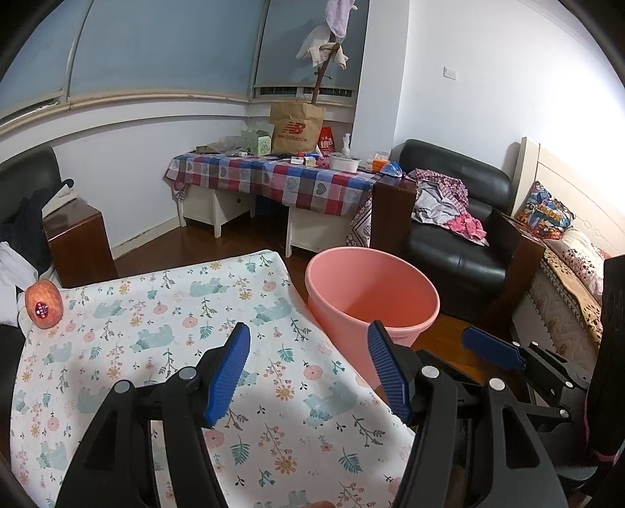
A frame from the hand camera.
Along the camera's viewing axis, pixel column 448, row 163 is 120.5 cm out.
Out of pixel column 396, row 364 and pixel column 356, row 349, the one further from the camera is pixel column 356, row 349.
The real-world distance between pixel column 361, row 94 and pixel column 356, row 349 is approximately 160.2 cm.
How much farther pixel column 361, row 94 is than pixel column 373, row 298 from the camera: 78.2 cm.
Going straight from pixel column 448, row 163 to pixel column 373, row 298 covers 121.7 cm.
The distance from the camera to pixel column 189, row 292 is 35.0 cm.
